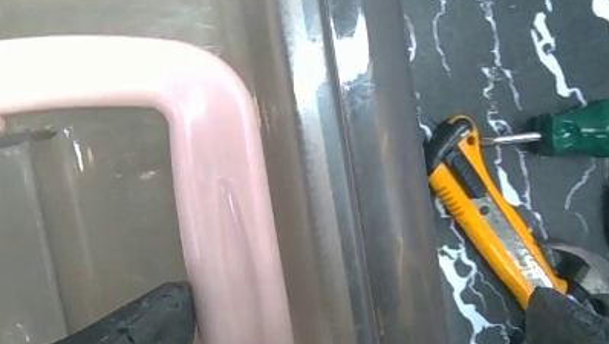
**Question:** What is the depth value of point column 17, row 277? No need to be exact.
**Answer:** 14 cm

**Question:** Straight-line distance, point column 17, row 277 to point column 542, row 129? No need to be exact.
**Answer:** 31 cm

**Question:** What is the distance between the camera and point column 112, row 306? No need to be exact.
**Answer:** 15 cm

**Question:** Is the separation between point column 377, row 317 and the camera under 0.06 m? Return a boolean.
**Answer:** False

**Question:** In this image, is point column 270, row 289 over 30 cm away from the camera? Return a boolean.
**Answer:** False

